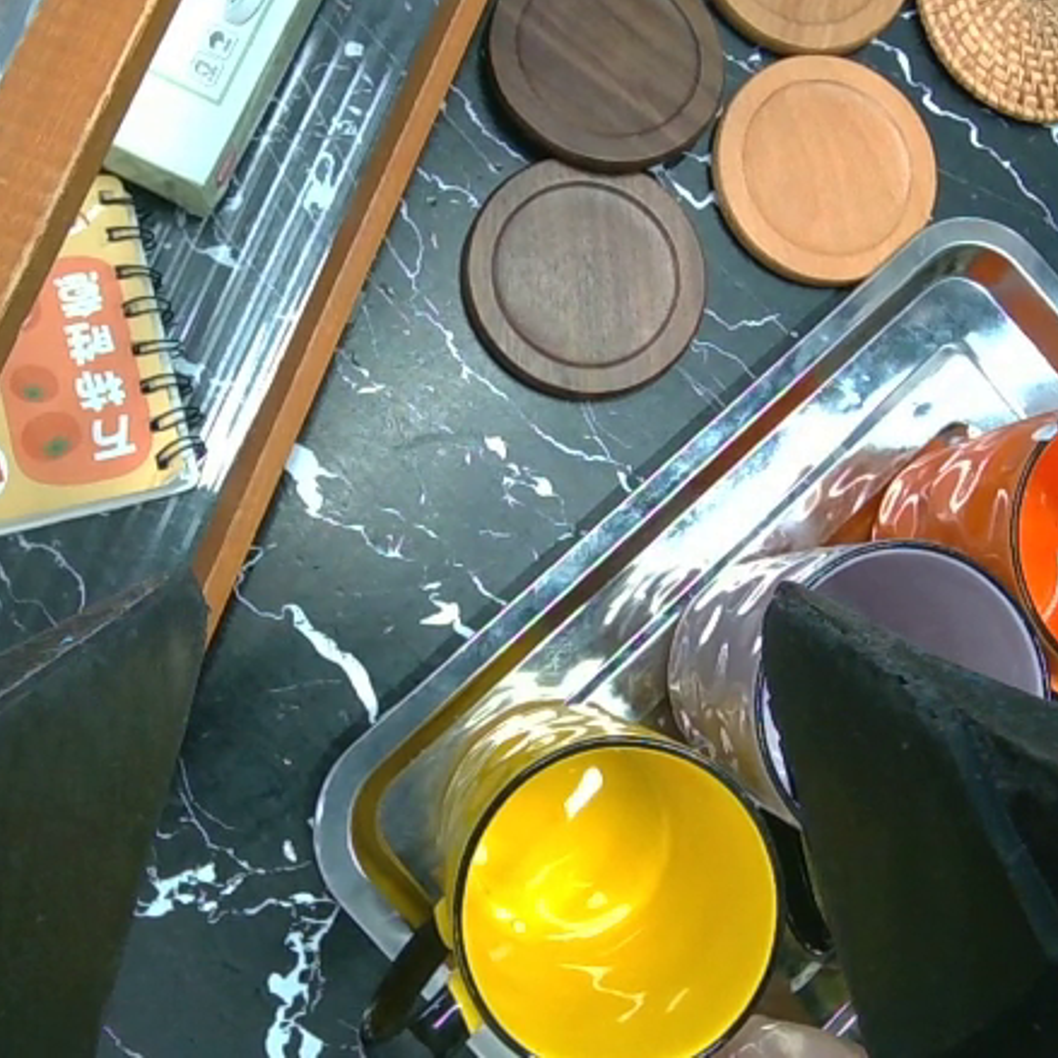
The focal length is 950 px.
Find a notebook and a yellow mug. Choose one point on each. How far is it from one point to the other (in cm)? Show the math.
Notebook: at (85, 430), depth ≈ 30.2 cm
Yellow mug: at (606, 924), depth ≈ 31.4 cm
Difference in the image plane ≈ 23.5 cm
Depth difference = 31.4 − 30.2 = 1.2 cm
Total distance = √(difference in the image plane² + depth difference²) = √(23.5² + 1.2²) = 23.5 cm
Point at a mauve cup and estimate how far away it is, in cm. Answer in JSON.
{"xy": [926, 594], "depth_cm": 27.7}
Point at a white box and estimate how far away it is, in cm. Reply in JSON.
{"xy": [234, 32], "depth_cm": 29.3}
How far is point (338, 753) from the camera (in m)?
0.32
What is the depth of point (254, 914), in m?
0.31
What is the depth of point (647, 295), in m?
0.34
